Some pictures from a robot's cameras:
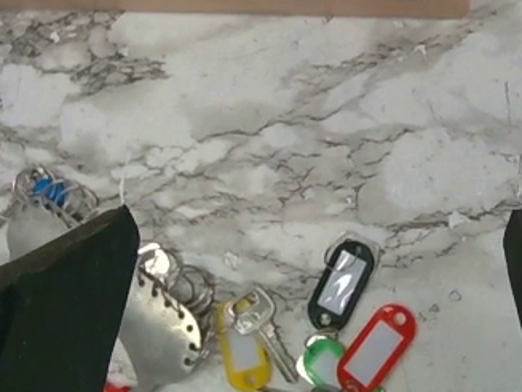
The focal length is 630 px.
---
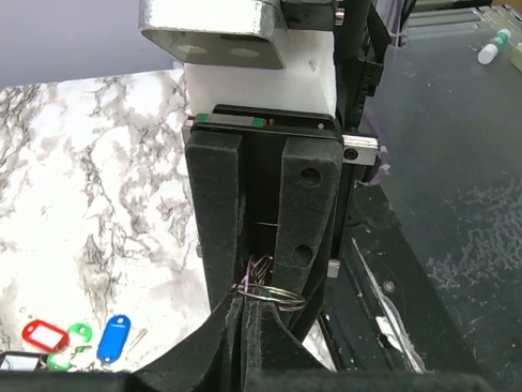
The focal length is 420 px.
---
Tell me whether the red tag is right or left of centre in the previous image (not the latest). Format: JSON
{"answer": "right"}
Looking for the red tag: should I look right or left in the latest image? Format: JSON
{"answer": "left"}
